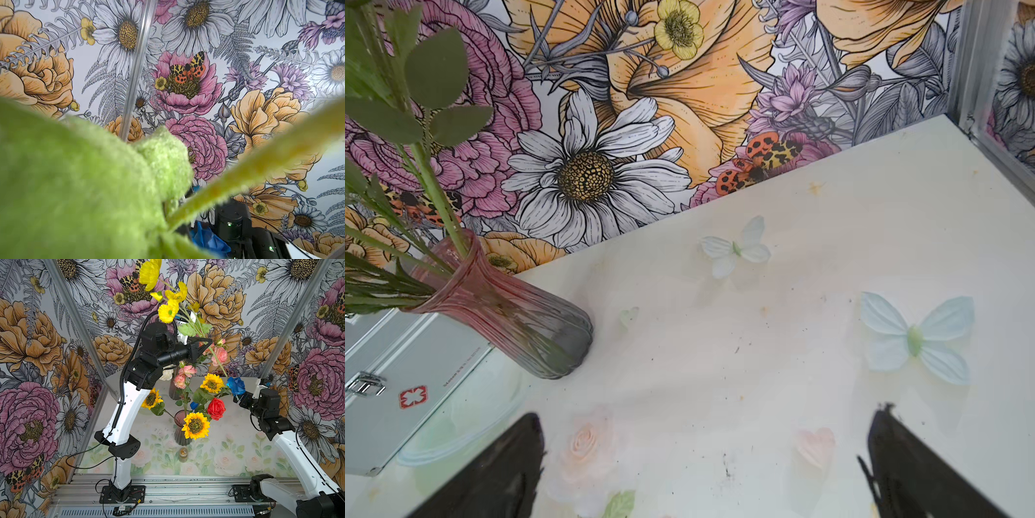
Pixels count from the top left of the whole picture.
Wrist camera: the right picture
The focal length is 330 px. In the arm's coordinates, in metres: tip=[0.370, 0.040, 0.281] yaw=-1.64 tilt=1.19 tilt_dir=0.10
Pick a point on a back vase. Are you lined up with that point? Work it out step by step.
Back vase: pixel (507, 307)
Spot straight below the gripper: (826, 496)
Gap right in the picture ≈ -0.317 m
Gap up in the picture ≈ 0.167 m
Picture right, in the arm's axes = (cos(yaw), sin(yaw)) = (cos(-1.64), sin(-1.64)) = (-0.069, -0.998)
Picture up, in the arm's axes = (-sin(yaw), cos(yaw)) = (0.998, -0.069)
Move = gap right × picture right + gap up × picture up = -0.317 × (-0.069, -0.998) + 0.167 × (0.998, -0.069) = (0.189, 0.305) m
Target = tip + move = (0.370, 0.040) + (0.189, 0.305) = (0.559, 0.345) m
Length of the move = √(0.189² + 0.305²) = 0.359 m
Lined up (within 0.02 m)? 0.359 ≥ 0.02, so no
